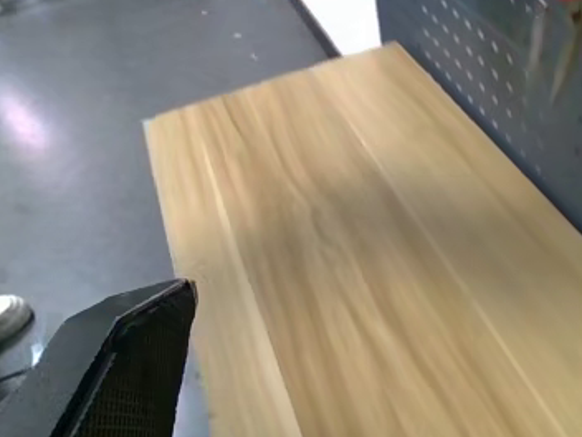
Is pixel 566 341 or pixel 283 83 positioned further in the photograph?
pixel 283 83

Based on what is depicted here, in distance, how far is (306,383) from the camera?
0.409m

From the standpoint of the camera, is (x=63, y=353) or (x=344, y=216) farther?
(x=344, y=216)

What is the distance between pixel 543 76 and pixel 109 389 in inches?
17.20

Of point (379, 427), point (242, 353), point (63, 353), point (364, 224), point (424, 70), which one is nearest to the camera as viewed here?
point (63, 353)

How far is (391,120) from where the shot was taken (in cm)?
61.0

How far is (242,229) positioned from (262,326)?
108mm

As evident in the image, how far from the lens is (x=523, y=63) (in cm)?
46.6

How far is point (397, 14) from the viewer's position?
2.329 feet

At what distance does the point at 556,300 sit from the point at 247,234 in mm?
244

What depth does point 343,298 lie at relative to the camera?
457 millimetres

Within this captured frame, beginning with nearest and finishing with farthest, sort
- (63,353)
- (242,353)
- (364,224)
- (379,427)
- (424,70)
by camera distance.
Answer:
(63,353) → (379,427) → (242,353) → (364,224) → (424,70)

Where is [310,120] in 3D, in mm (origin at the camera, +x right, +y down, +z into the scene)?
(20, -95, 639)

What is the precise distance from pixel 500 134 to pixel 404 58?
185 millimetres

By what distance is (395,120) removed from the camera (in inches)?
23.92

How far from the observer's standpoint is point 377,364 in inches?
16.00

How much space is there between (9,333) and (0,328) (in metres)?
0.022

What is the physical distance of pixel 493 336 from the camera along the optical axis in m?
0.402

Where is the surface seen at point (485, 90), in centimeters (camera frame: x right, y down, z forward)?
(16.6, -11.0, 54.8)

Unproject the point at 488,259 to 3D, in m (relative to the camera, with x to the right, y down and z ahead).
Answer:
(0.141, 0.029, 0.451)

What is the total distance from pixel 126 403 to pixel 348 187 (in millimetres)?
479

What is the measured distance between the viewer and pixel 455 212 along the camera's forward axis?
0.495m

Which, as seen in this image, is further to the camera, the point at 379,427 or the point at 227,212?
the point at 227,212
